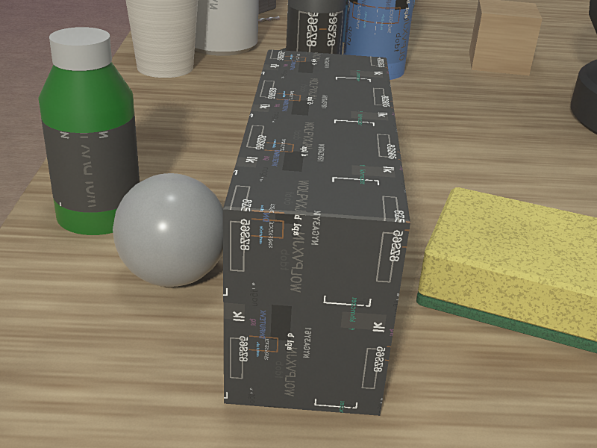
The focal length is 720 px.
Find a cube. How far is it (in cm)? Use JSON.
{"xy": [504, 36], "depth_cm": 65.2}
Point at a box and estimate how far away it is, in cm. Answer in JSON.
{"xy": [314, 237], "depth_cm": 25.6}
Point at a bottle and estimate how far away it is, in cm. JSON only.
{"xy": [87, 131], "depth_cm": 37.3}
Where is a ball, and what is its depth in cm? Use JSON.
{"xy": [169, 230], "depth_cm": 33.4}
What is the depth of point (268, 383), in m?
0.295
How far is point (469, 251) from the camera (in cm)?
35.0
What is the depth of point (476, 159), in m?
0.513
